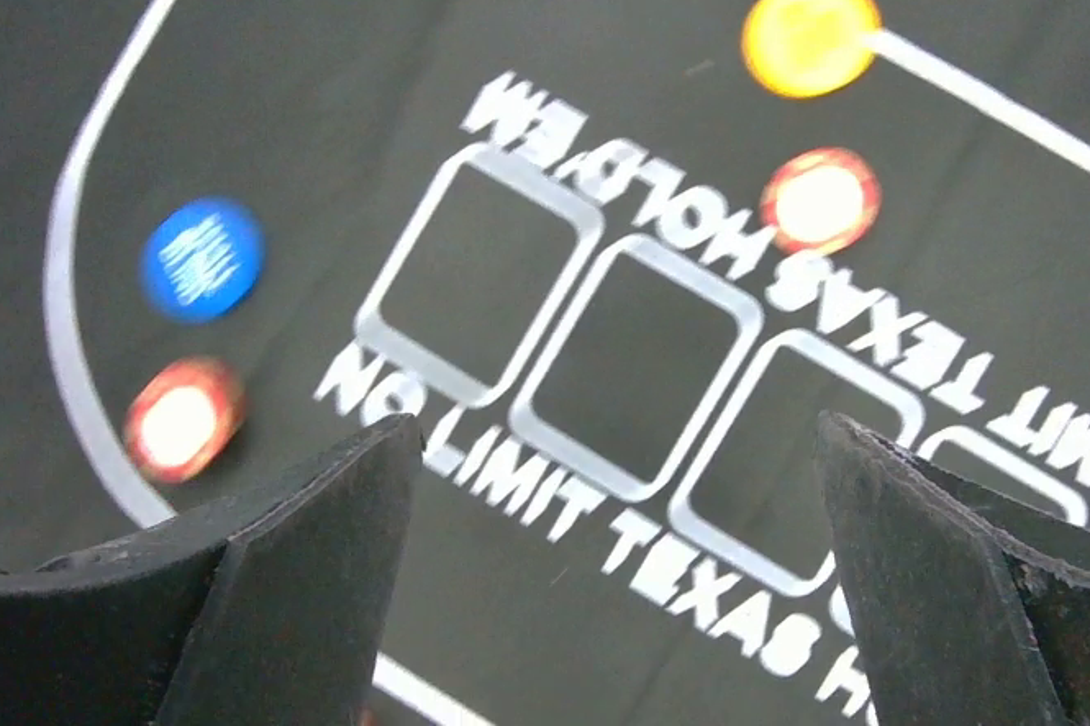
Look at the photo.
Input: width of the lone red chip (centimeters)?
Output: 4.9 centimetres
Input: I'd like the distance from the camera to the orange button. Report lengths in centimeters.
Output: 29.8 centimetres
